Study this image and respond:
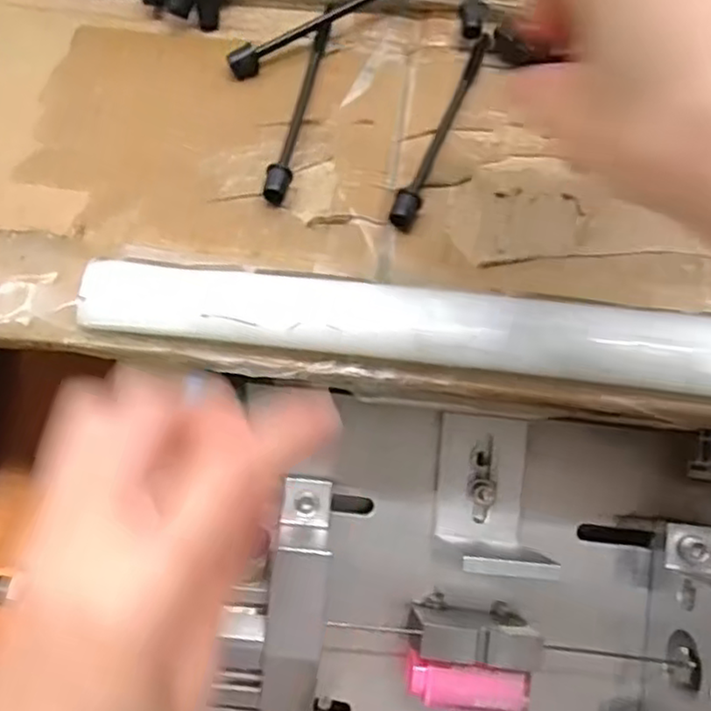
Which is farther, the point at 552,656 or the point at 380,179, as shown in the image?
the point at 552,656

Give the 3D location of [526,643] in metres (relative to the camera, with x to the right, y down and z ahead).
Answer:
(0.069, 0.116, 0.281)

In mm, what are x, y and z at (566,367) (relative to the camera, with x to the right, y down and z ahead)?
(70, 4, 235)

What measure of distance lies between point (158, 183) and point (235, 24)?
0.088 metres

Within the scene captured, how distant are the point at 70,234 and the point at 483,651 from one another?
0.229 m

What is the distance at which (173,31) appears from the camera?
298 mm

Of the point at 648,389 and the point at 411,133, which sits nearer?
the point at 648,389

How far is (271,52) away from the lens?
0.287m

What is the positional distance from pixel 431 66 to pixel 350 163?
2.37 inches

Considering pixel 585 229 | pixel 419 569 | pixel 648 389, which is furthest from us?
pixel 419 569

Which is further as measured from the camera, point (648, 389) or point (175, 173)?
point (175, 173)

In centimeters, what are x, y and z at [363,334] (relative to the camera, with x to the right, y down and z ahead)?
(0.3, -0.7, 23.1)

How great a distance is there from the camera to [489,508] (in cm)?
30.7

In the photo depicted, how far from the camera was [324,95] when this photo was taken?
0.285 meters

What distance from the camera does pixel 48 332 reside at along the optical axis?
23.8cm

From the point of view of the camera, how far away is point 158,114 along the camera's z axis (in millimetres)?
281

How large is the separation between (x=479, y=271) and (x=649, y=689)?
0.203 meters

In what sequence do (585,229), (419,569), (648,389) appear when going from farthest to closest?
1. (419,569)
2. (585,229)
3. (648,389)

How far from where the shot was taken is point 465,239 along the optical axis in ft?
0.862

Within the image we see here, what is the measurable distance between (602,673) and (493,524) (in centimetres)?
8.5

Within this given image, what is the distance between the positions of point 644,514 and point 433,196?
0.173 metres

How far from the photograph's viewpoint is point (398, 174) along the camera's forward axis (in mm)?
273

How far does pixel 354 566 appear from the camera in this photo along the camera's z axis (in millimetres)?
311
